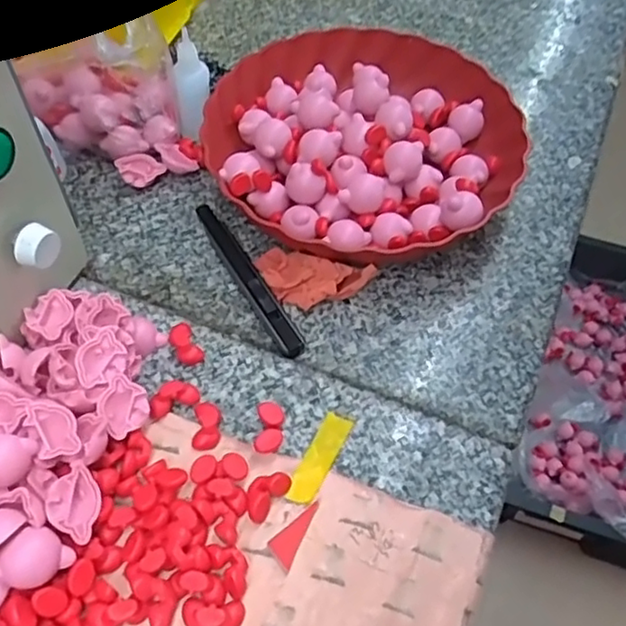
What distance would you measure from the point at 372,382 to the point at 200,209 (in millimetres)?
197

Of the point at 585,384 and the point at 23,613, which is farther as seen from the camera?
the point at 585,384

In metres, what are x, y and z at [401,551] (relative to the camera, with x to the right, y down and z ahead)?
(0.049, 0.132, 0.356)

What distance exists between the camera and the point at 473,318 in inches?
18.03

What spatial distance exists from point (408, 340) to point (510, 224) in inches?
5.72

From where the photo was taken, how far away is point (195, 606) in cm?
32.9

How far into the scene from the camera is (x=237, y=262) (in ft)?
1.552

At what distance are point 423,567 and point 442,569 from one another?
0.011 meters

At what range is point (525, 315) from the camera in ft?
1.517

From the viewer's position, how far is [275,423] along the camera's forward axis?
39.0 cm

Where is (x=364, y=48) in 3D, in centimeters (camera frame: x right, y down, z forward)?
(4.7, -23.9, 58.1)

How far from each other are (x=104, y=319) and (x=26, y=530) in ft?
0.461

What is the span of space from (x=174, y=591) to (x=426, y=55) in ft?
1.549

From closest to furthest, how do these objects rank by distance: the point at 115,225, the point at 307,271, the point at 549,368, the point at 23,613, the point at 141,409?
the point at 23,613 < the point at 141,409 < the point at 307,271 < the point at 115,225 < the point at 549,368

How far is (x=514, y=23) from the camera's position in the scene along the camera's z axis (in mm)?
678

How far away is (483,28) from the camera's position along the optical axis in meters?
0.673

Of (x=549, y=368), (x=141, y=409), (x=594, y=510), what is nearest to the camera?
(x=141, y=409)

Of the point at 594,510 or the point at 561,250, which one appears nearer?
the point at 561,250

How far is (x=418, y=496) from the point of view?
1.240 ft

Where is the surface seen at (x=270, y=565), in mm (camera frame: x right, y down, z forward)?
(-23, 136, 348)

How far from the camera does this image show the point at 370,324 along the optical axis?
0.456 m

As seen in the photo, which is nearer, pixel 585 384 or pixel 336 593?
pixel 336 593

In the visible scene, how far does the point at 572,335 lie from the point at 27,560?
3.949 feet
